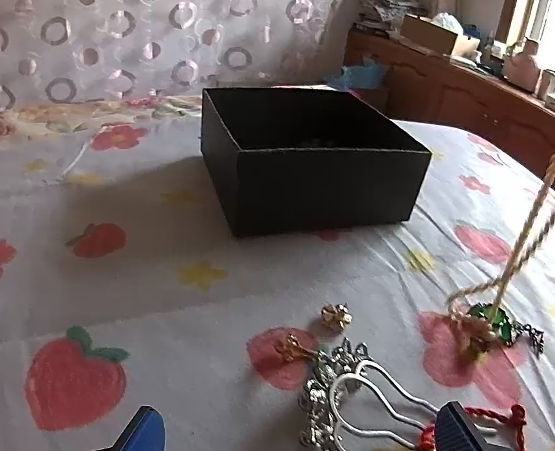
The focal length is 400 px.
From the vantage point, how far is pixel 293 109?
323mm

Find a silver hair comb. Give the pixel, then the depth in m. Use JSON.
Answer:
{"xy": [347, 407], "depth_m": 0.147}

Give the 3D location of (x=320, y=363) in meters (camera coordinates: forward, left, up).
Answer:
(0.155, -0.018, -0.056)

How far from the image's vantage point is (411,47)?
1724mm

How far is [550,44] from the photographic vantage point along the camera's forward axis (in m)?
1.497

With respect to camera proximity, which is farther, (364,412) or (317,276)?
(317,276)

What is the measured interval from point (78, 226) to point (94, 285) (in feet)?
0.200

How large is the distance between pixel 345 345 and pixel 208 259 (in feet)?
0.293

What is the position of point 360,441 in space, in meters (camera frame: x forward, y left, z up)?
(0.134, -0.032, -0.082)

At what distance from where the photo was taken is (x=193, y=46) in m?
1.885

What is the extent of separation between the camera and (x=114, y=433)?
12.6 cm

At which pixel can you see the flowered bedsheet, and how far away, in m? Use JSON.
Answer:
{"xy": [147, 227], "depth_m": 0.236}

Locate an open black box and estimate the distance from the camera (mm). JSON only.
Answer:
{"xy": [321, 188], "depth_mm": 229}

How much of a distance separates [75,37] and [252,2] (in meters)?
0.893

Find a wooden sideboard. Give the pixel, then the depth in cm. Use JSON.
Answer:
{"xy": [482, 91], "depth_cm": 139.3}

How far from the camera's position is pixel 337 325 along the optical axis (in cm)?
18.1

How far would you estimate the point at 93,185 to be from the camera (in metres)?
0.274

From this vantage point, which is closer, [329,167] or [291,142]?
[329,167]

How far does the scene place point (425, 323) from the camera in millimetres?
192

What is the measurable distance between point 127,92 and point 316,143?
1855 mm

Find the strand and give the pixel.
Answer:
(549, 174)

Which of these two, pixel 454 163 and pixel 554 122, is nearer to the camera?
pixel 454 163
